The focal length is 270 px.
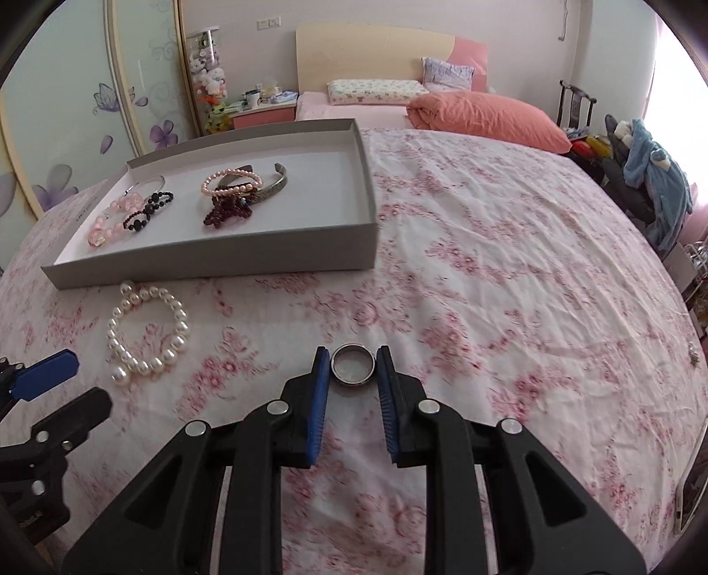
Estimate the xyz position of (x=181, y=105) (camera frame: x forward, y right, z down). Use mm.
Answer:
(1393, -1286, -1357)

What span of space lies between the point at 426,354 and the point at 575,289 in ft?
0.450

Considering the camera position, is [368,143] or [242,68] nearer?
[368,143]

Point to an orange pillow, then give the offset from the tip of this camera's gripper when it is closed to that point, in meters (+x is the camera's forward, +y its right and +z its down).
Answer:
(487, 115), offset (0.705, 0.532, -0.719)

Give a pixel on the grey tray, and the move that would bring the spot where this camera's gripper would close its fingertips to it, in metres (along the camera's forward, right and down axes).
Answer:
[213,264], offset (0.020, -0.086, -0.050)

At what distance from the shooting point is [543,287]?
0.515ft

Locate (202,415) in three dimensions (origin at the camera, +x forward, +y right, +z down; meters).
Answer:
(0.107, -0.073, 0.063)

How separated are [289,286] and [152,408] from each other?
4.27 inches

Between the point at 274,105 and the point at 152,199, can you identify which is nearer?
the point at 152,199

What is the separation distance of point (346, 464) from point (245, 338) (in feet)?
0.268

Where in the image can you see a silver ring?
[353, 370]

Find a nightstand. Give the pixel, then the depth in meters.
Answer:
(261, 115), 1.505 meters

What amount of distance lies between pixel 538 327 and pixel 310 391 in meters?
0.137

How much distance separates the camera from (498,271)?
165mm

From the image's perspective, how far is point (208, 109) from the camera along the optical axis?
150.9 cm

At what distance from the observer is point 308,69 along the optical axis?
4.869 ft

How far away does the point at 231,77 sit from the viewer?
146.1 cm

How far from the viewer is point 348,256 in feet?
0.502

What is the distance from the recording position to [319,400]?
87mm

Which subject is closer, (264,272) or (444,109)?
(264,272)

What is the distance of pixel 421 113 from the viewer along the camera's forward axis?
1.090m
